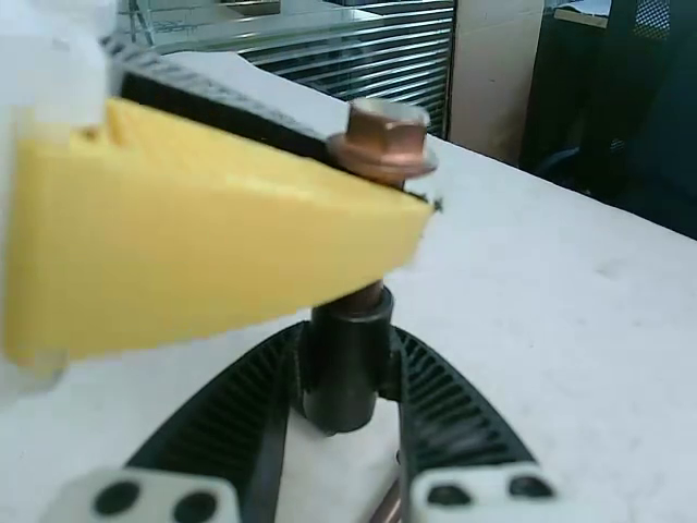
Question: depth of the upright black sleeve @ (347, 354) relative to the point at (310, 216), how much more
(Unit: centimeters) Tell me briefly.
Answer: 4.0 centimeters.

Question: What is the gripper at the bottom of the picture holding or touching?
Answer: a black cylinder

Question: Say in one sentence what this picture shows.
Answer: Black ribbed gripper fingers close around a black cylinder that has a copper-coloured bolt standing in it, with a yellow wedge-shaped piece reaching in from the left.

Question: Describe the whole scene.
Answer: A copper-coloured hex-head bolt stands in a black cylinder between two dark ribbed fingers, above a white tabletop. A yellow wedge-shaped piece comes in from the left beside the bolt, and part of another copper-coloured object shows at the bottom edge. Horizontal slats like window blinds and a dark area are visible in the background.

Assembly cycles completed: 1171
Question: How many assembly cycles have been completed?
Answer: 1171 assembly cycles have been completed.

